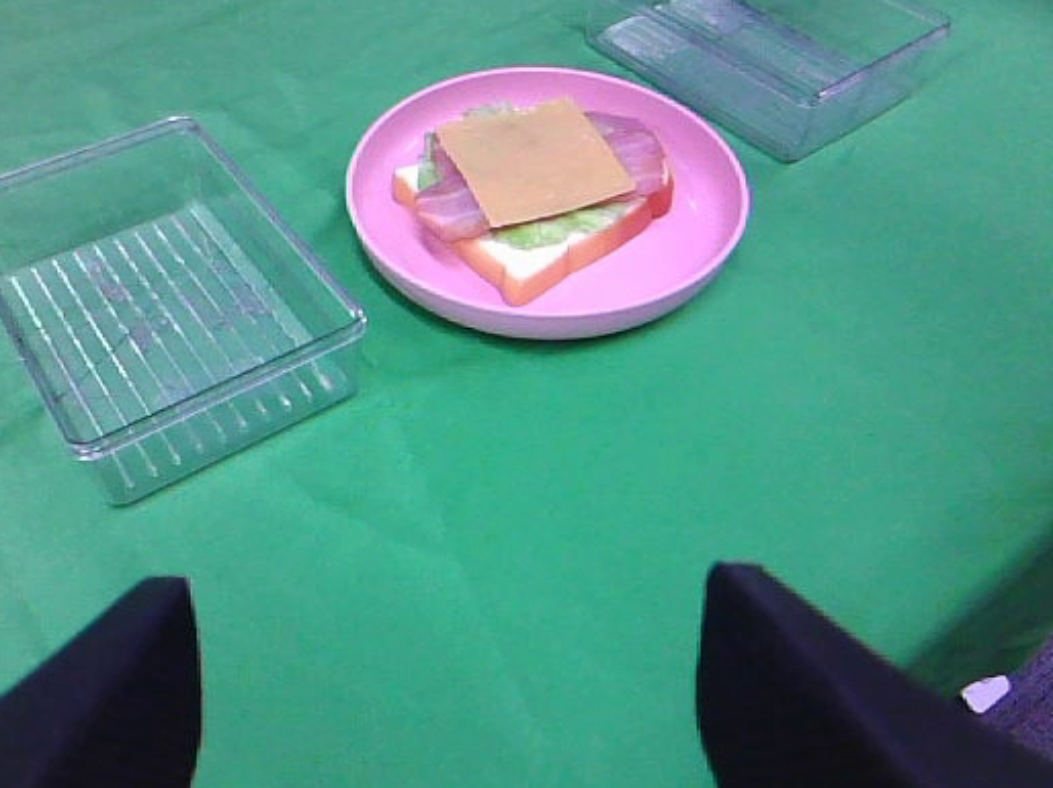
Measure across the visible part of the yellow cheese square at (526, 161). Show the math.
True span ≈ 8.1 cm
Edge pixels: (465, 179), (603, 139)
Apparent span = √((603 − 465)² + (179 − 139)²) = 144 px
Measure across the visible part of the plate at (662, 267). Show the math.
True span ≈ 20.8 cm
Edge pixels: (347, 203), (748, 203)
Apparent span = 748 − 347 = 401 px
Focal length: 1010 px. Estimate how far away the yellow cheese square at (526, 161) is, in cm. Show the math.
Distance = focal length × true span / apparent span = 1010 × 8.1 / 144 = 56.8 cm
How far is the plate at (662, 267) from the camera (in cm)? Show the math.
Distance = focal length × true span / apparent span = 1010 × 20.8 / 401 = 52.4 cm
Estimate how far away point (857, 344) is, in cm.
49.7
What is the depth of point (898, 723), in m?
0.083
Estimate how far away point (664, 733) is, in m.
0.369
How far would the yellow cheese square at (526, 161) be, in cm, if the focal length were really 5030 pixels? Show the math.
Distance = focal length × true span / apparent span = 5030 × 8.1 / 144 = 282.9 cm
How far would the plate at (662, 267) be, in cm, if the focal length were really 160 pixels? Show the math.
Distance = focal length × true span / apparent span = 160 × 20.8 / 401 = 8.3 cm
